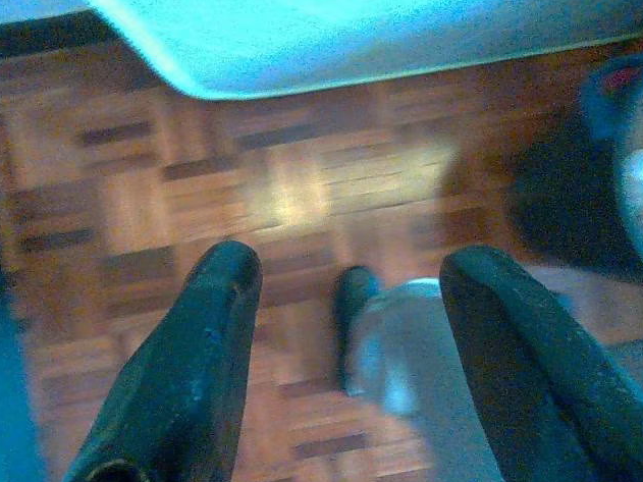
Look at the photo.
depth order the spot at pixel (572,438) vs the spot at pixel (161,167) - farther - the spot at pixel (161,167)
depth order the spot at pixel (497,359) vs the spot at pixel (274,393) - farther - the spot at pixel (274,393)
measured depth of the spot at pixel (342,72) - 23.0 inches
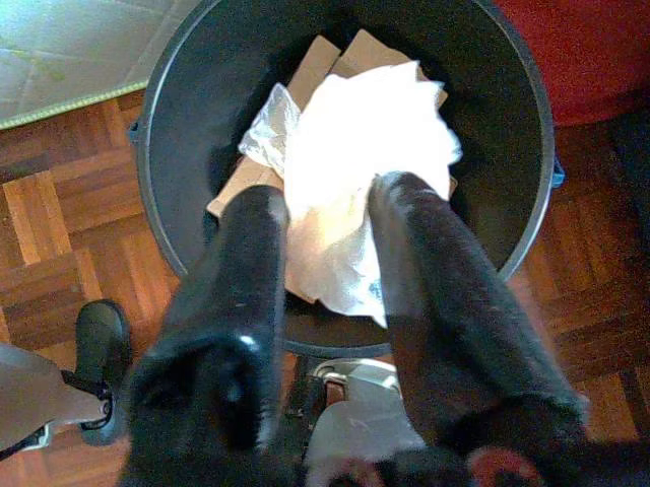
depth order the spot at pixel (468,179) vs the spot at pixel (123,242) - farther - the spot at pixel (123,242)
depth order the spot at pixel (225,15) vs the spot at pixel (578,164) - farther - the spot at pixel (578,164)
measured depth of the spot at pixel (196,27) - 11.5 inches
